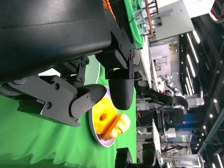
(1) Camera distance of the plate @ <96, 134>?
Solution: 0.378 metres.
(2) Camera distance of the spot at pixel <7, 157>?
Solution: 0.190 metres.
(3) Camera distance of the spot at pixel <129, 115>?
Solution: 0.771 metres.
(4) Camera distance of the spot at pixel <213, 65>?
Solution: 5.063 metres.
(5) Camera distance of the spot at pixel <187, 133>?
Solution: 5.645 metres.
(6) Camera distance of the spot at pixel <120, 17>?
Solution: 0.954 metres.
